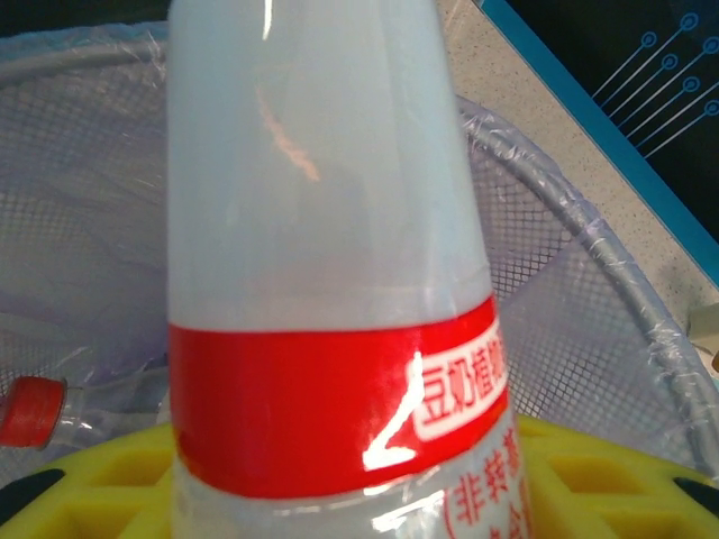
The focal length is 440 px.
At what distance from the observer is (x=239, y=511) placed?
0.161ft

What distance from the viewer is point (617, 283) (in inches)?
5.36

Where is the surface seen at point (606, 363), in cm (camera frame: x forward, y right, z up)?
(14.6, 8.3, -3.2)

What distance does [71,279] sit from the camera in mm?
176

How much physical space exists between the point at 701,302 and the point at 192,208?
0.611m

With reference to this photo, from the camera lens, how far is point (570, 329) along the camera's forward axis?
0.506ft

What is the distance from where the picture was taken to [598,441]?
0.238 feet

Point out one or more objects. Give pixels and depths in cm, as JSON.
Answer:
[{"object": "white bottle", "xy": [326, 224], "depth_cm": 5.8}]

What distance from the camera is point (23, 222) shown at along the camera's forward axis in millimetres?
145

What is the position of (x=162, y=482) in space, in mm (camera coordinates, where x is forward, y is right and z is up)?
(62, -28, -30)

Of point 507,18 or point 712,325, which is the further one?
point 507,18

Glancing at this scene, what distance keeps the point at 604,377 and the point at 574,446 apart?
9.1 centimetres

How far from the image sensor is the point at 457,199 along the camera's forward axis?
6.5 cm

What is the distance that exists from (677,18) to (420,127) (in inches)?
23.97

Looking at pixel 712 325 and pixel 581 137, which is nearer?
pixel 712 325

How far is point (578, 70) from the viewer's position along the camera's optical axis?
0.605m

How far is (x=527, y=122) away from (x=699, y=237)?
0.264 metres
